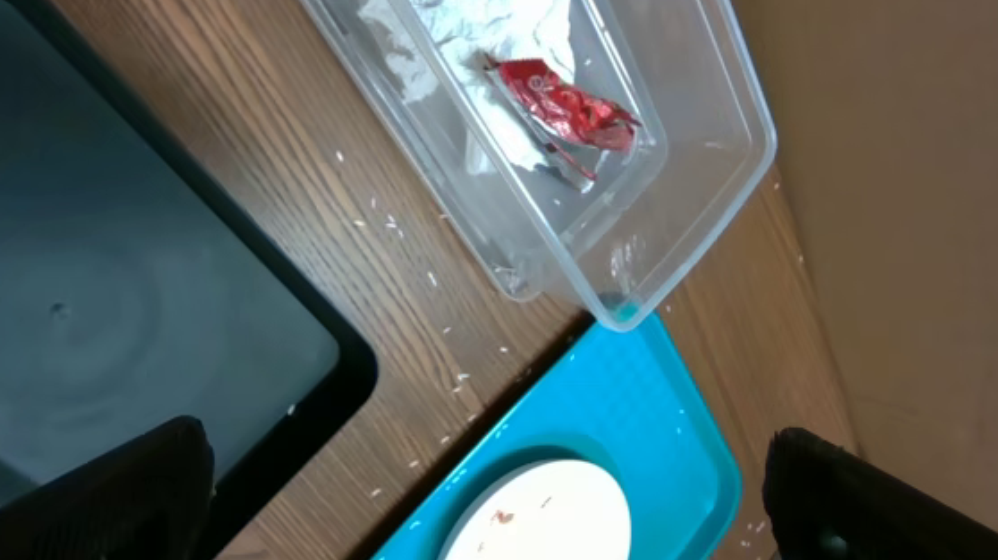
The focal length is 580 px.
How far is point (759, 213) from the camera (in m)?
0.563
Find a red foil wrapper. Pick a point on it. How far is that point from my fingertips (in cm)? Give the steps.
Where the fingertips would meet: pixel (484, 448), depth ≈ 9.5 cm
Red foil wrapper: pixel (582, 117), depth ≈ 39.1 cm
Forward = object depth − fingertip depth = 39.1 − 9.5 = 29.6 cm
Right of the fingertips ≈ 6.2 cm
Down from the fingertips ≈ -11.8 cm
Straight-line distance = √(forward² + right² + down²) = √(29.6² + 6.2² + (-11.8)²) = 32.5 cm
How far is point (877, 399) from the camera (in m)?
0.661
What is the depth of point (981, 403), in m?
0.558
